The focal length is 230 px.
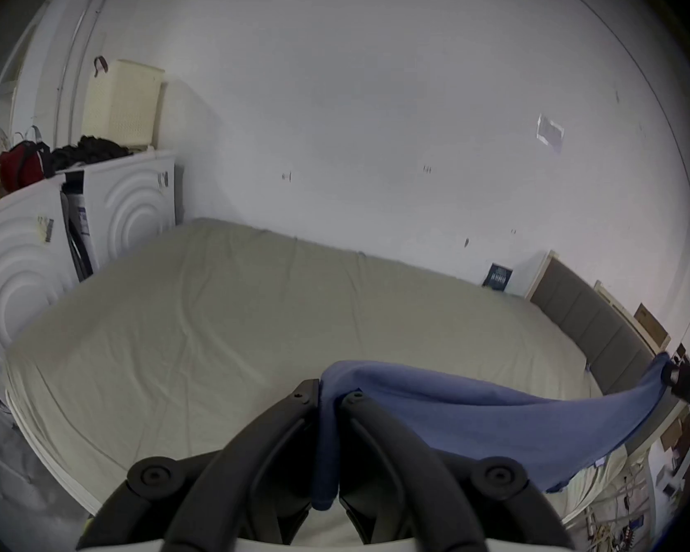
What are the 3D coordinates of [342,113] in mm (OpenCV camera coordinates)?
(2, -738, 903)

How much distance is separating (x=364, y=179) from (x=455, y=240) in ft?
1.868

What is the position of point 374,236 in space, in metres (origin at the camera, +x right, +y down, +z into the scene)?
(0.150, -0.197, 1.168)

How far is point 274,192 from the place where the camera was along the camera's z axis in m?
1.086

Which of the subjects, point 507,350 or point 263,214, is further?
point 263,214

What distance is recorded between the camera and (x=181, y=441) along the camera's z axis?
252 mm

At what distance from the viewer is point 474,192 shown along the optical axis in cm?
103.0

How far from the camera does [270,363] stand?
449 millimetres

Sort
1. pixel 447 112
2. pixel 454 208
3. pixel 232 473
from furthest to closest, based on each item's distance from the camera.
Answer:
pixel 454 208 → pixel 447 112 → pixel 232 473

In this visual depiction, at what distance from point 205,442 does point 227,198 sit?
1153 mm

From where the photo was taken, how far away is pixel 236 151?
38.98 inches

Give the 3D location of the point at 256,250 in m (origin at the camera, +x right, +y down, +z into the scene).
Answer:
(-0.343, -0.103, 0.870)

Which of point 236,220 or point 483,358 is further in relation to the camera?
point 236,220

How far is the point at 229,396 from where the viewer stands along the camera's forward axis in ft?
1.172

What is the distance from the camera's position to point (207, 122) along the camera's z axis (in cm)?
90.7

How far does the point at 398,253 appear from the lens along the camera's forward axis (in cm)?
120.2

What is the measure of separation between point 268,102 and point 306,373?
1147 mm

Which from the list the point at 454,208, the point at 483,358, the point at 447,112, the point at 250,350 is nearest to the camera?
the point at 250,350

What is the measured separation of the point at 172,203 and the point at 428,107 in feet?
4.443

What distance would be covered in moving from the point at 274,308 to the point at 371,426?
0.568 metres

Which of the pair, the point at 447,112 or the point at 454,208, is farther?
the point at 454,208

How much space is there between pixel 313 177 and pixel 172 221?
796 millimetres

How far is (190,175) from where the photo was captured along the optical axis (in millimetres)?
1042
